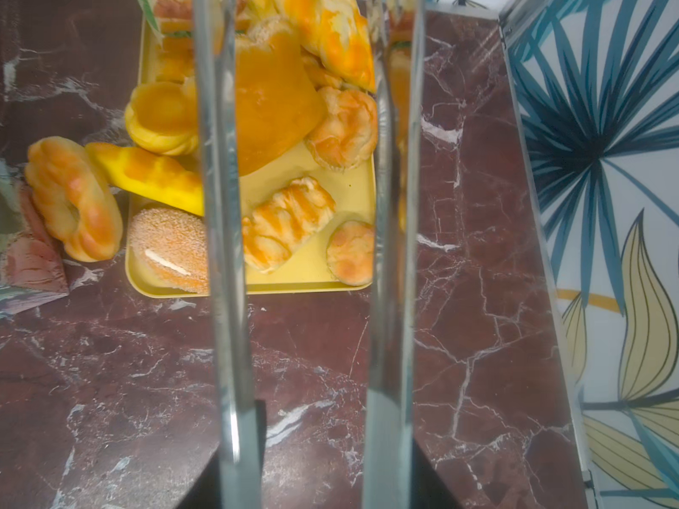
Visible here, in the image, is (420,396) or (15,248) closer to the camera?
(15,248)

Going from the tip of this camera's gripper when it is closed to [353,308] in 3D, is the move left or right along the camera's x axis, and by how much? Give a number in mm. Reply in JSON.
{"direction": "right", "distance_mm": 22}

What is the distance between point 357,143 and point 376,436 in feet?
0.888

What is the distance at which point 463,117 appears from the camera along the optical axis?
1.390 feet

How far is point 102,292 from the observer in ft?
0.887

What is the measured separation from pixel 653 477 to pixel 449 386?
0.854ft

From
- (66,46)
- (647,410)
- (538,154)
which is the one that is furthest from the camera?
(538,154)

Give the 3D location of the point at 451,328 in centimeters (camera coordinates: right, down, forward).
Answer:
(13.4, 8.4, 36.1)

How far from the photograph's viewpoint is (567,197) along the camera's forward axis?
449mm

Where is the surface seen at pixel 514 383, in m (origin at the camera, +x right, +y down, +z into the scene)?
(0.211, 0.146, 0.370)

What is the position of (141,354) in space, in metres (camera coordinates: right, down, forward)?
(-0.198, 0.094, 0.271)

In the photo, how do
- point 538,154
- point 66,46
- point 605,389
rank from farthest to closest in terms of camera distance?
point 538,154
point 605,389
point 66,46

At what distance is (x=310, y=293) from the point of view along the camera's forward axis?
0.324 meters

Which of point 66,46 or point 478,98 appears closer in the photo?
point 66,46

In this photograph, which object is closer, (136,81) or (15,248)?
(15,248)

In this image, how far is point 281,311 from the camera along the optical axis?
31.3cm

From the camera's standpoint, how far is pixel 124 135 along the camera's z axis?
0.988 feet

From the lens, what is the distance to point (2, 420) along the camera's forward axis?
0.234 m

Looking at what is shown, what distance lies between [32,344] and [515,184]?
59.2 cm

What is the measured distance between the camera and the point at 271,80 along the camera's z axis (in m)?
0.230

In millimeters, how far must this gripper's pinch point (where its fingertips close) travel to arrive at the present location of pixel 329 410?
238

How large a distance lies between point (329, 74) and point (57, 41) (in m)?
0.315

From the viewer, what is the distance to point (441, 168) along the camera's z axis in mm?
399

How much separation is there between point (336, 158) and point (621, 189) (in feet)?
1.183

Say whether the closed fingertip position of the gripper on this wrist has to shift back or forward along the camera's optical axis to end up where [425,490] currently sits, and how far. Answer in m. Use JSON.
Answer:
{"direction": "back", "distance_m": 0.034}

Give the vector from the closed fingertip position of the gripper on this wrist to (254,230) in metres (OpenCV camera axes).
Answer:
(-0.079, -0.072, 0.185)

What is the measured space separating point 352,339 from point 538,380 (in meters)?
0.243
